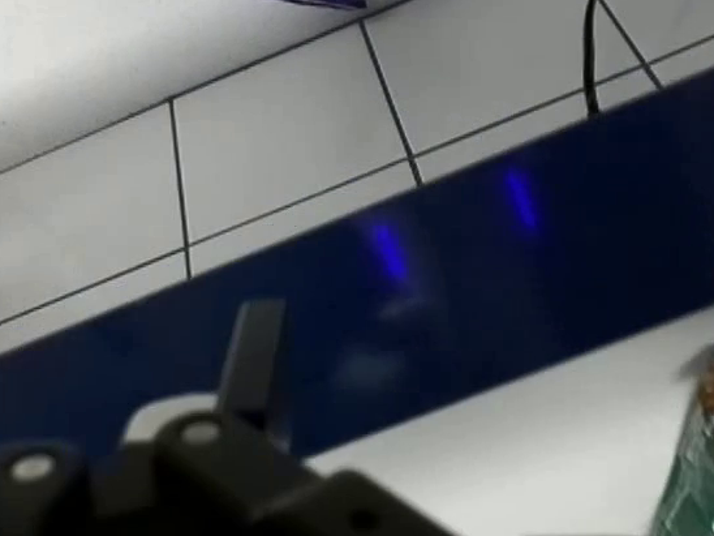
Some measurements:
[request] If I'm looking through this camera, how far away is the spot at (478, 134)?
(A) 783 mm (B) 1718 mm
[reply] A
[request] If I'm looking through this camera, how far away is the spot at (386, 11)?
(A) 485 mm (B) 907 mm (C) 1697 mm (D) 3175 mm
[reply] B
[request] If I'm looking through this camera, how far away is the spot at (588, 510)?
(A) 541 mm (B) 288 mm
[reply] B
[request] If I'm looking through this camera, how far away is the spot at (35, 265)?
(A) 857 mm (B) 597 mm
[reply] A
[request] If I'm looking through this camera, how far away is the spot at (516, 192)?
(A) 424 mm (B) 268 mm
[reply] B
